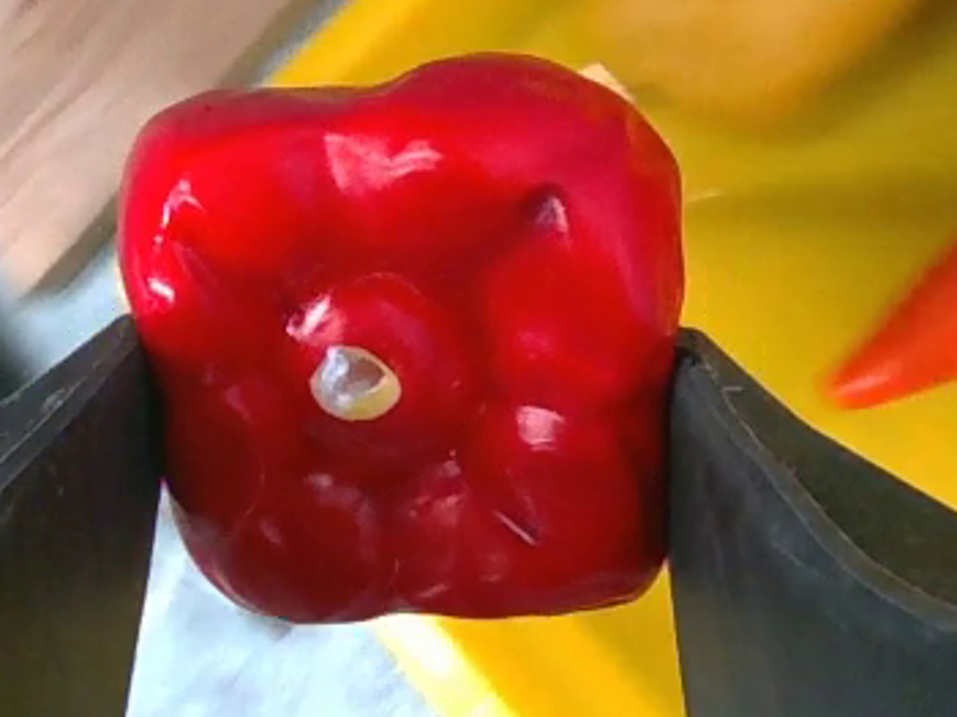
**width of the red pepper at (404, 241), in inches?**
2.3 in

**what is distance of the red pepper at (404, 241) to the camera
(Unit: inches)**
5.1 in

